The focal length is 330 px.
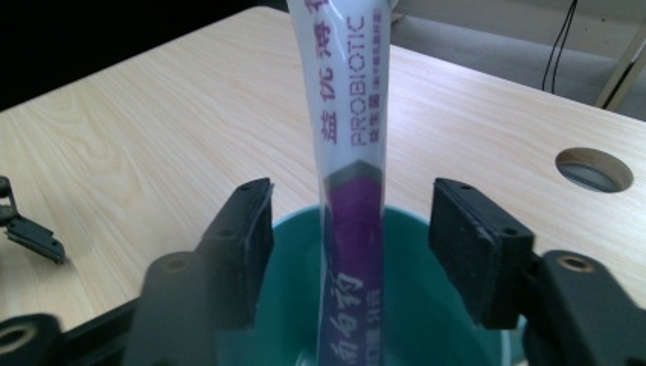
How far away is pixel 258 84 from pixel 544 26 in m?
1.175

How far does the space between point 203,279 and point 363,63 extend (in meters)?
0.056

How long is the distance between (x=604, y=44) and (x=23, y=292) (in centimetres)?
145.9

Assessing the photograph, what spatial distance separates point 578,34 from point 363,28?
4.490 feet

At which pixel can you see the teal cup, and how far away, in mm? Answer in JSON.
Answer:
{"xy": [427, 305], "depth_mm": 137}

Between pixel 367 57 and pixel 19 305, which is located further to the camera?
pixel 19 305

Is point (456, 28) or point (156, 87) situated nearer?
point (156, 87)

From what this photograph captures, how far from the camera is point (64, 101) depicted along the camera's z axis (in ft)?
1.384

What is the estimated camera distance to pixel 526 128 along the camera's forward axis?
11.41 inches

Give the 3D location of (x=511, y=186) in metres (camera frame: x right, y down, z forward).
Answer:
(0.143, 0.003, 0.249)

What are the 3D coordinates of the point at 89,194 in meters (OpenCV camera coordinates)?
(-0.210, 0.011, 0.296)

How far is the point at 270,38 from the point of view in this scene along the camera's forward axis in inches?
18.94

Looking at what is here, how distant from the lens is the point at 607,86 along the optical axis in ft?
3.343

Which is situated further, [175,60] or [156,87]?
[175,60]

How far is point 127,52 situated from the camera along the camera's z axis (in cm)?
69.6

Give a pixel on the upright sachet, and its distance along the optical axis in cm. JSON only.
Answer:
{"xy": [351, 138], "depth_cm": 8.1}

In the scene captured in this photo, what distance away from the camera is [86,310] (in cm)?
21.6

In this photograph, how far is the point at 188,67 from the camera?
448 millimetres

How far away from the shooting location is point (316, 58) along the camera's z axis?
65 millimetres
